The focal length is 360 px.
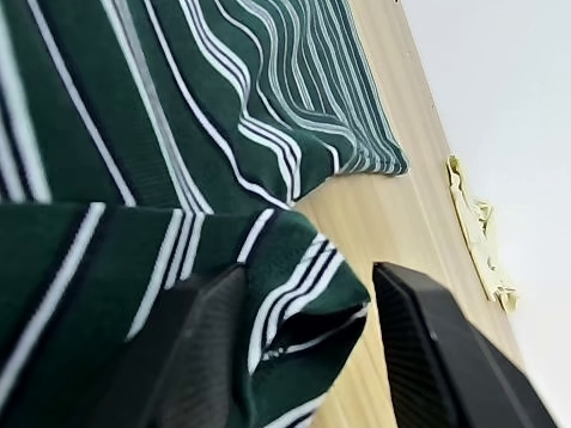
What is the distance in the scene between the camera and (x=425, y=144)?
1.562 feet

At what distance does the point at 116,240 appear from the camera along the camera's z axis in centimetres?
8.3

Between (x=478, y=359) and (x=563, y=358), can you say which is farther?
(x=563, y=358)

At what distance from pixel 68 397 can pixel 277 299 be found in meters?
0.054

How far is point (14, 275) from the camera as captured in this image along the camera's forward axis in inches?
2.81

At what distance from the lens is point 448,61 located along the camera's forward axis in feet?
1.922

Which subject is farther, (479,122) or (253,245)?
(479,122)

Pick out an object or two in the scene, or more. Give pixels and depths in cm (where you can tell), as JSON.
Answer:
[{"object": "table", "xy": [364, 219]}, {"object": "yellow scrap", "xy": [480, 231], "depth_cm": 54.7}]

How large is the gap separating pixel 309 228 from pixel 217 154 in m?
0.042

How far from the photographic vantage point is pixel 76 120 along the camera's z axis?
0.090 m

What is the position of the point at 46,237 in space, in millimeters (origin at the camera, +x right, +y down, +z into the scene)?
(-51, 5, 76)

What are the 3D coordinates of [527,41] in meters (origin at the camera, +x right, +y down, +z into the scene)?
(0.331, -0.236, 0.531)

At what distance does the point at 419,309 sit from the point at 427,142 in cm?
46.2

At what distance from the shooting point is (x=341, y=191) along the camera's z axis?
215 mm

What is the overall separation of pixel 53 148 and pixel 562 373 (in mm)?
706

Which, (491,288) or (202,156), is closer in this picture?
(202,156)

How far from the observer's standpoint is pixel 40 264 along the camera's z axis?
0.243 ft

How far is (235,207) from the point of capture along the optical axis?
0.128 metres
